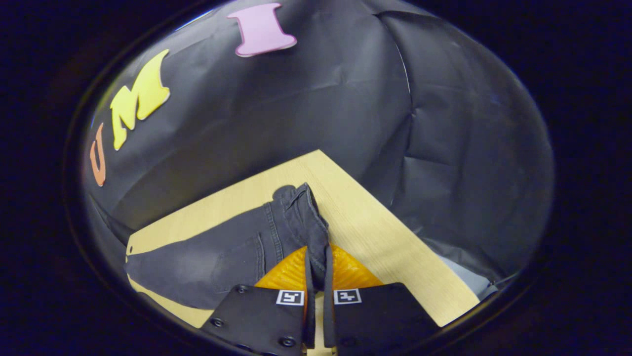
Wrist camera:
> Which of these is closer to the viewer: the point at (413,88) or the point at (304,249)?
point at (304,249)
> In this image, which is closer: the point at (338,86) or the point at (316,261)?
point at (316,261)
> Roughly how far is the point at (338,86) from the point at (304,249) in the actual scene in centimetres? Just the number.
48.4
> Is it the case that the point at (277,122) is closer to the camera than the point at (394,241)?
No.
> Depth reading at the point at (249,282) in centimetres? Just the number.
14.1
